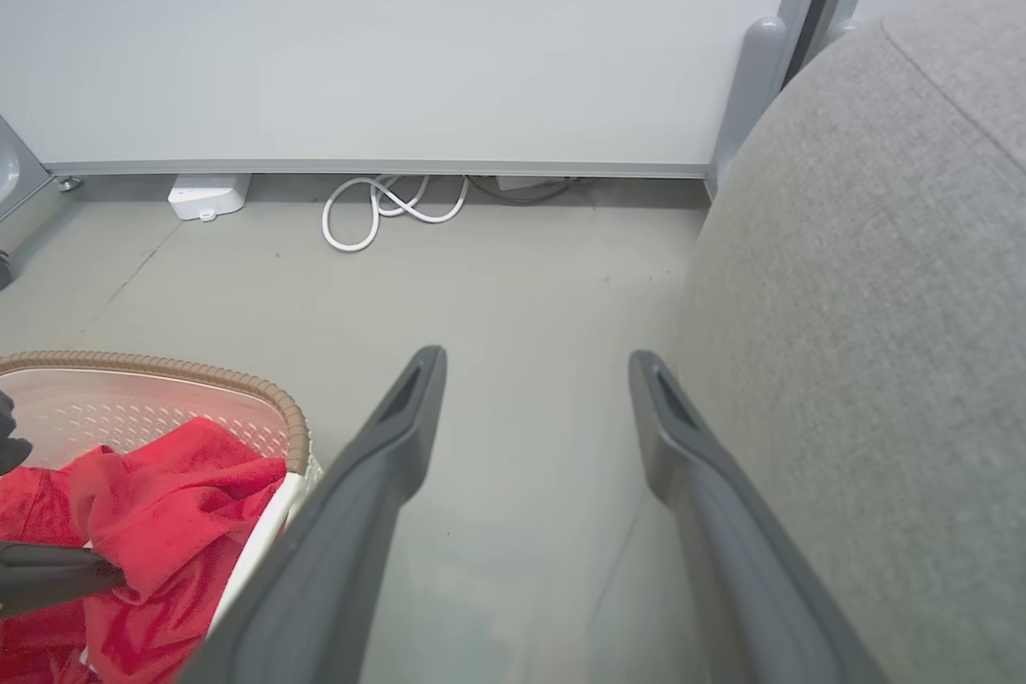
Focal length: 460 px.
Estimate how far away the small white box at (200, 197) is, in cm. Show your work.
Real size ≈ 10.5 cm
Edges: (167, 197), (245, 197)
Size in pixels = 245 - 167 = 78 px
Depth = focal length * real size / size in pixels = 460 * 10.5 / 78 = 61.9 cm
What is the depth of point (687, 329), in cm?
31.6
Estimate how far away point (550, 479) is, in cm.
41.6
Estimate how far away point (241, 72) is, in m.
0.519
